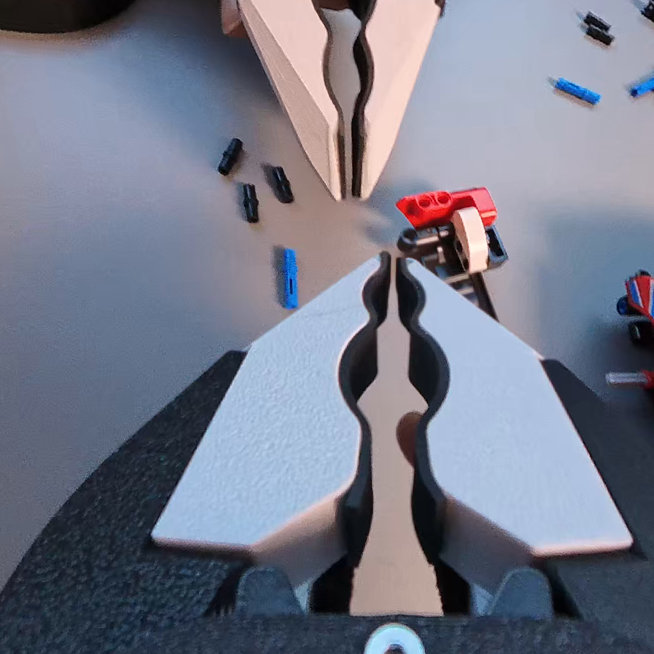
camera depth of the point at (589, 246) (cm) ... 21.5
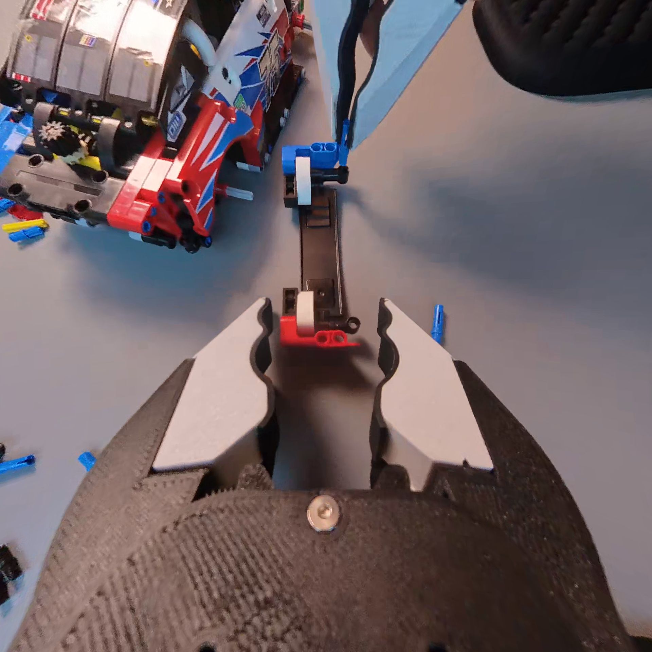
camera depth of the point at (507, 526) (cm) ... 5.2
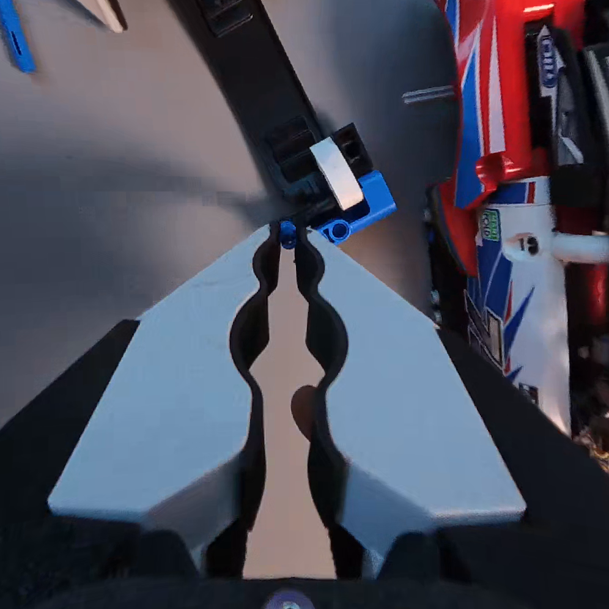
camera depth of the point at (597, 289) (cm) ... 14.4
